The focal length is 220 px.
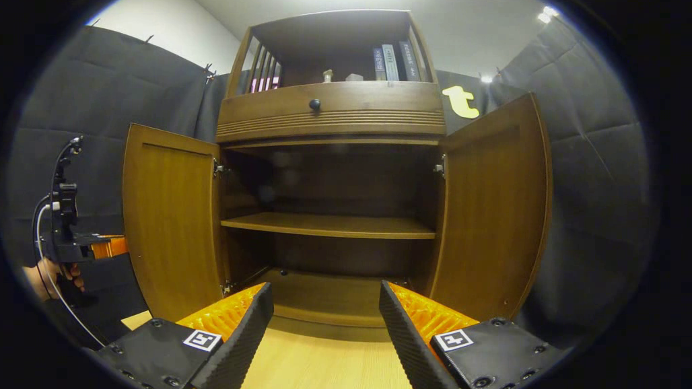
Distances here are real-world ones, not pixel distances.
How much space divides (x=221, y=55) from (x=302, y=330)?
2231 millimetres

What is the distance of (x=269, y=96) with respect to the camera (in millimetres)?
453

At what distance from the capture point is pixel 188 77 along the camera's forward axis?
894 millimetres

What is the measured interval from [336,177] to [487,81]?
140.6cm

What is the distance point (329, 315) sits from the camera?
1.531 ft

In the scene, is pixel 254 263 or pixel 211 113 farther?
pixel 211 113

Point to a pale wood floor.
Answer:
(326, 372)

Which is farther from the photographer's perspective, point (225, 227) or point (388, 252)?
point (388, 252)

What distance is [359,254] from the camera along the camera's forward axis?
0.803m

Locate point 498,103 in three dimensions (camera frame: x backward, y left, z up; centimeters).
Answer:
(-99.3, -97.3, 64.0)

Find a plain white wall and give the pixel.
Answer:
(164, 22)

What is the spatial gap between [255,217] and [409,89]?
553 mm

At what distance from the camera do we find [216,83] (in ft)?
3.648

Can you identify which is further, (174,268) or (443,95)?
(443,95)

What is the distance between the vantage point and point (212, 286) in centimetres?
43.6

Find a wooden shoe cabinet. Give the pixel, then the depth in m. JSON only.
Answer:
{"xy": [332, 116], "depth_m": 0.436}

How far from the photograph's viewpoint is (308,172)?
815mm

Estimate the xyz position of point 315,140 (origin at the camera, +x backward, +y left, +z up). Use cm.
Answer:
(-44.5, 6.4, 13.2)

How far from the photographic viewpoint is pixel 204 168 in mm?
423

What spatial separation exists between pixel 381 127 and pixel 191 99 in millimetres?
1296
